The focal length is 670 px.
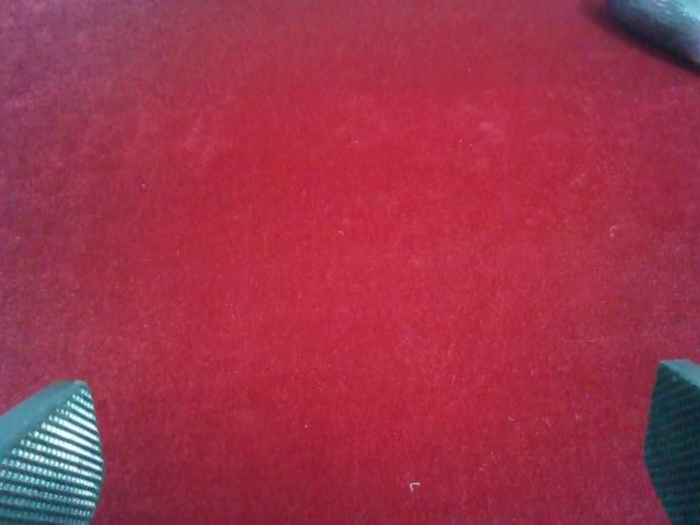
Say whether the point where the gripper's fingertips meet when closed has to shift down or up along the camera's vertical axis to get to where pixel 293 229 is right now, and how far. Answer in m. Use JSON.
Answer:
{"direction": "up", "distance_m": 0.051}

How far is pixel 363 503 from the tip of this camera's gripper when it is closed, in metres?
0.248

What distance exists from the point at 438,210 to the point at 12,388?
283 mm

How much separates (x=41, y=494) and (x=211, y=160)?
15.68 inches

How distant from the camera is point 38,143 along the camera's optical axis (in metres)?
0.486

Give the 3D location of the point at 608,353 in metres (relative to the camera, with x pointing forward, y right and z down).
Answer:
(0.398, 0.151, 0.053)

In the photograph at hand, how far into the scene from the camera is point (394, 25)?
0.566 meters

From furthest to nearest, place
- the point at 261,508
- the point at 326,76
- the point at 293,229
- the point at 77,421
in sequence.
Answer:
the point at 326,76, the point at 293,229, the point at 261,508, the point at 77,421

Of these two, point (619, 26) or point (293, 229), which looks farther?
point (619, 26)

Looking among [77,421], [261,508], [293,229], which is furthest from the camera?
[293,229]

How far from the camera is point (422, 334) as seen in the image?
40.4cm

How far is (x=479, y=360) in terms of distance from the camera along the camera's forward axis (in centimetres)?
39.4

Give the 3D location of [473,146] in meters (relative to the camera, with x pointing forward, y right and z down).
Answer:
(0.491, 0.088, -0.087)

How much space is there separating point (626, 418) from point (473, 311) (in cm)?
10.4

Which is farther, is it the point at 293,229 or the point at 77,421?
the point at 293,229

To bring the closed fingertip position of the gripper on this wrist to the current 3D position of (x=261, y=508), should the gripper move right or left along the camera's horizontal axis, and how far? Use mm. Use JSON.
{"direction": "left", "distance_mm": 51}

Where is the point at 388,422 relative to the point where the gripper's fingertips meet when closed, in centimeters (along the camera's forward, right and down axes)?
(25.3, 1.6, 6.1)

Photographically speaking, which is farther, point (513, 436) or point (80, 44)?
point (80, 44)

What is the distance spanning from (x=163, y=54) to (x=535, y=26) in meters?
0.309

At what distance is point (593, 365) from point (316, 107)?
0.273m

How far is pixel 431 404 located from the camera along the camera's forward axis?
0.379 metres

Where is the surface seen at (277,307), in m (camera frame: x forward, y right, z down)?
(0.413, -0.047, 0.027)

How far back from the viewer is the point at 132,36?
1.815ft

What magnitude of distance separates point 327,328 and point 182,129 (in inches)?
7.87

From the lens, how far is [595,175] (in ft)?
1.561

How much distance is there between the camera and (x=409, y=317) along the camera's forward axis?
1.344 feet

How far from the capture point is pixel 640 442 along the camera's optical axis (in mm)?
368
